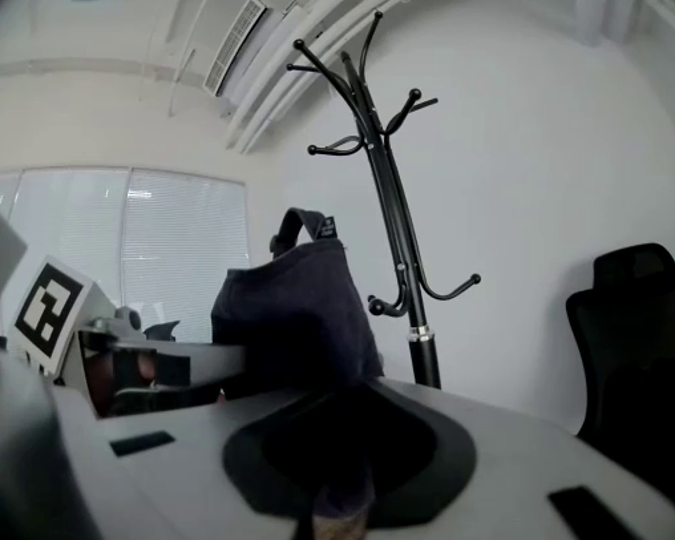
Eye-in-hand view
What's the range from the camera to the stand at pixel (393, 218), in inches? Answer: 13.6in
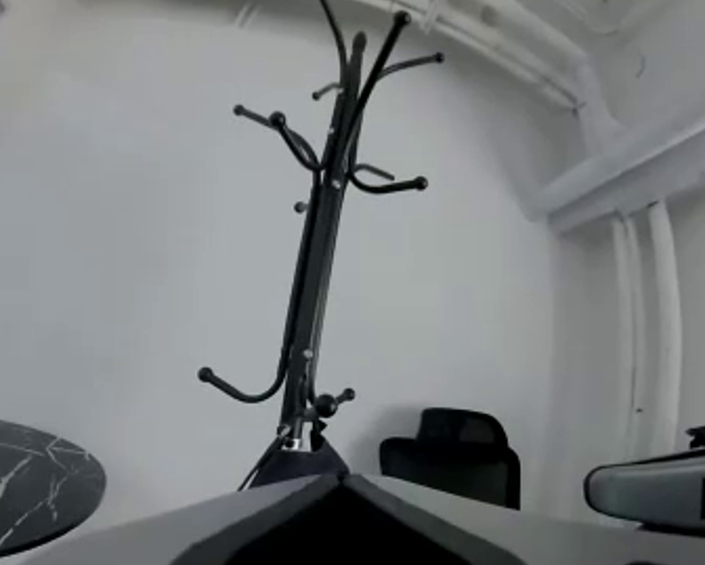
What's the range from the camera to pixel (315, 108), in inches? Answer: 52.3in
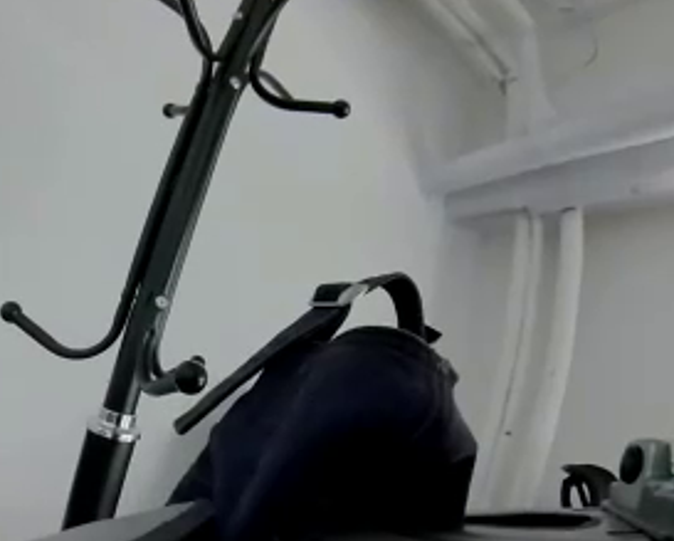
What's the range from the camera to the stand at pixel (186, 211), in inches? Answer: 13.0in
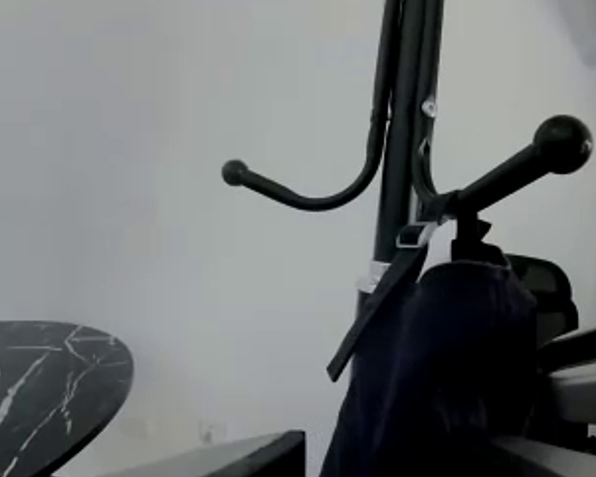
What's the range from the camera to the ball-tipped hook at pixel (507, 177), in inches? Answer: 3.8in
